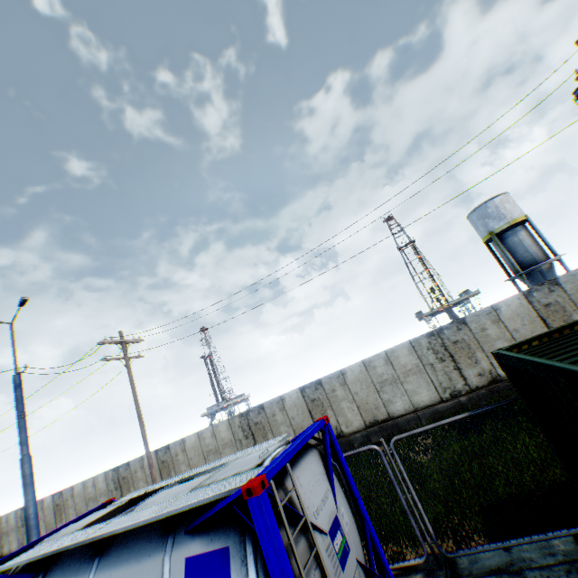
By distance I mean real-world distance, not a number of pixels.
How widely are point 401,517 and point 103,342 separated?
45.3 feet

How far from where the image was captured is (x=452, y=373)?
12.7 m

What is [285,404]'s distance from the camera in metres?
15.5

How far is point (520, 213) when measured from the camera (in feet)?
90.3

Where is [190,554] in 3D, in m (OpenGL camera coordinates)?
(-1.29, -3.47, -3.78)

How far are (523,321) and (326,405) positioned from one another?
9.44m

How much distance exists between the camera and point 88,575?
4.46 m

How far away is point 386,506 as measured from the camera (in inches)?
291

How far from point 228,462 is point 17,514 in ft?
101

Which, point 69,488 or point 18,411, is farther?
point 69,488

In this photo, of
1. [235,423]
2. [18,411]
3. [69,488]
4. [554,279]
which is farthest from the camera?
[69,488]

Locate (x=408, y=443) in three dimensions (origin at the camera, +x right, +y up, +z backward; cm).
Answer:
(487, -630, -1175)

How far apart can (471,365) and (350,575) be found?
10994 mm

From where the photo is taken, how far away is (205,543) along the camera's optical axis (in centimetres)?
376

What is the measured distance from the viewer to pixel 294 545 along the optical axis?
11.0ft

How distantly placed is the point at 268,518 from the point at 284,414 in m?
13.0

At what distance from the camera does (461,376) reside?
495 inches

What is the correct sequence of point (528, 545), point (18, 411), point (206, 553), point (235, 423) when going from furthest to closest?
point (235, 423) → point (18, 411) → point (528, 545) → point (206, 553)

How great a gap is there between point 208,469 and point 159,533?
183 cm

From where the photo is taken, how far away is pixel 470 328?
41.6 ft

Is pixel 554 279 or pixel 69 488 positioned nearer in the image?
pixel 554 279

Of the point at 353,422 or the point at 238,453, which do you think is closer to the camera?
the point at 238,453

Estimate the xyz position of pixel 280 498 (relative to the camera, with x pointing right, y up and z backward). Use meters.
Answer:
(-0.11, -2.79, -3.86)
